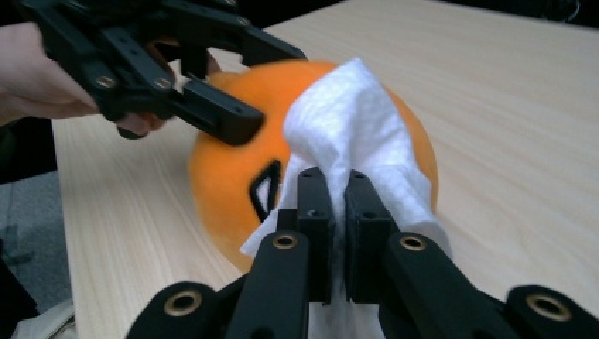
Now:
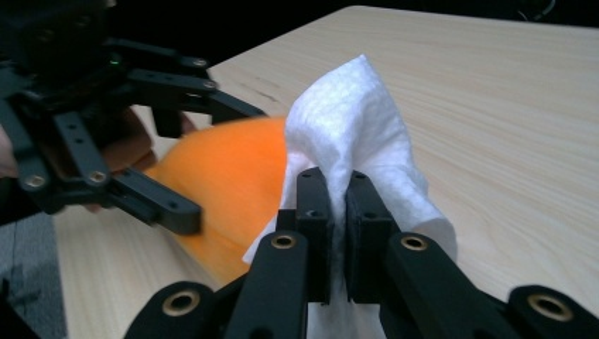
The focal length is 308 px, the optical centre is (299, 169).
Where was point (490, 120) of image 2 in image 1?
[525, 123]
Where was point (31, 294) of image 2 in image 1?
[25, 255]
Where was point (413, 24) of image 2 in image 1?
[443, 17]
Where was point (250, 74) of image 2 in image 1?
hidden
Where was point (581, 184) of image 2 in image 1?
out of view
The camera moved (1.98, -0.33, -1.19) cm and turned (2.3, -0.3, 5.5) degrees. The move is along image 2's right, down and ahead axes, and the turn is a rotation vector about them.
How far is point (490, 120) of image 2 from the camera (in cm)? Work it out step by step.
Same point in image 1: (525, 123)
Lens distortion: small
With the camera's turn undone = (525, 123) rotated by (-2.3, 0.3, -5.5) degrees = (521, 114)
Disparity in x = 521 − 490 = 31 px
Pixels from centre = 521 − 299 = 222 px
Depth = (focal length × move right − pixels from centre × move ahead) ÷ disparity = (308 × 1.98 − 222 × (-1.19)) ÷ 31 = (609.84 − (-264.18)) ÷ 31 = 874.02 ÷ 31 = 28.2 cm
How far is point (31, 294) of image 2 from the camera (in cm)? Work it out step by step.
Same point in image 1: (25, 255)
Lens distortion: small
With the camera's turn undone = (25, 255) rotated by (-2.3, 0.3, -5.5) degrees = (34, 294)
Disparity in x = 34 − 31 = 3 px, too small to triangulate
Estimated depth ≈ 108.2 cm
